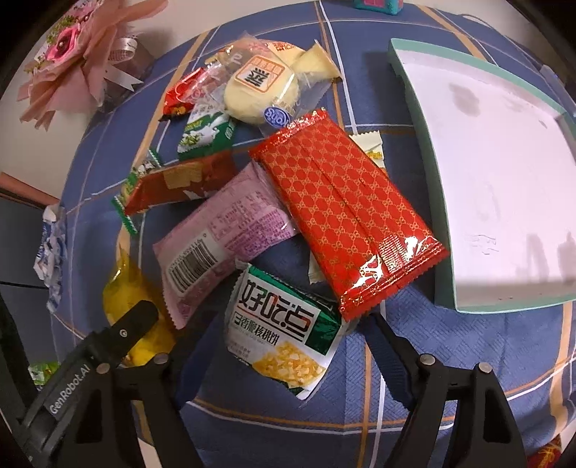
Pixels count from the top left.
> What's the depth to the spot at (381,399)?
10.5 centimetres
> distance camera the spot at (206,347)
8.3 centimetres
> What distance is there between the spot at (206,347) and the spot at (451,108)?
23.4 centimetres
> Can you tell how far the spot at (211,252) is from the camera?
11.6 centimetres
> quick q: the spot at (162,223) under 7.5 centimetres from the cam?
nope
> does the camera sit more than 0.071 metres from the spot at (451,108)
yep
